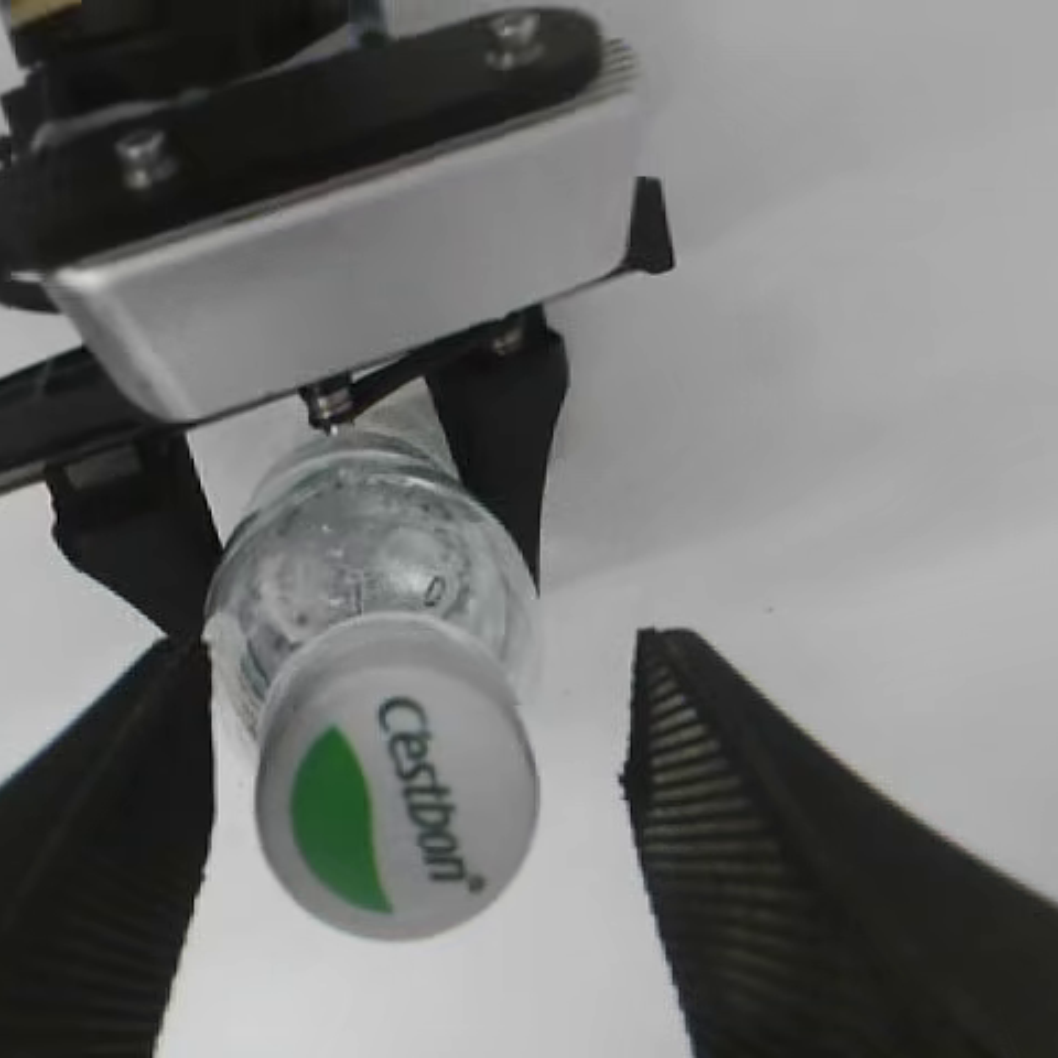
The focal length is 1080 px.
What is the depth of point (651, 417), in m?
0.28
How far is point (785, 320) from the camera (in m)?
0.28
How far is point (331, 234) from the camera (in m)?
0.12
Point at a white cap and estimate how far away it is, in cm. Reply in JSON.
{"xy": [395, 805], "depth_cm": 11.2}
